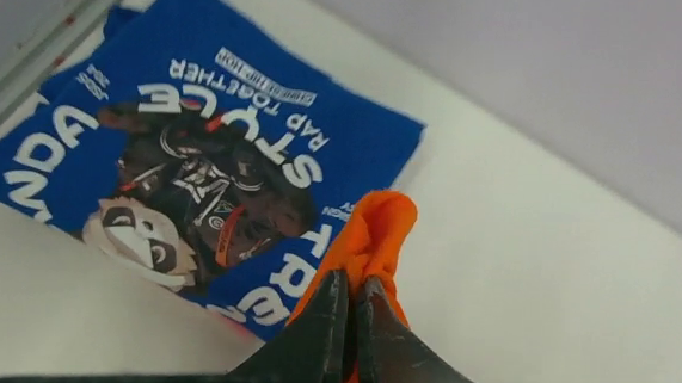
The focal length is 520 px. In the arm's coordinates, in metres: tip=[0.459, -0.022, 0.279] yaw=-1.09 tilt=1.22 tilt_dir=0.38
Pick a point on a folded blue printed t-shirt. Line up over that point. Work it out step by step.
Folded blue printed t-shirt: pixel (182, 168)
Spot straight below the gripper: (255, 360)
Gap right in the image ≈ -0.068 m
Gap up in the image ≈ 0.134 m
Image right, in the arm's axes = (cos(yaw), sin(yaw)) = (cos(-1.09), sin(-1.09)) = (0.462, -0.887)
Image up, in the arm's axes = (-sin(yaw), cos(yaw)) = (0.887, 0.462)
Move = gap right × image right + gap up × image up = -0.068 × (0.462, -0.887) + 0.134 × (0.887, 0.462) = (0.087, 0.122) m
New position = tip + move = (0.459, -0.022) + (0.087, 0.122) = (0.546, 0.100) m
Distance to move = √(0.087² + 0.122²) = 0.150 m
Lined up before moving (within 0.02 m)? 0.150 ≥ 0.02, so no
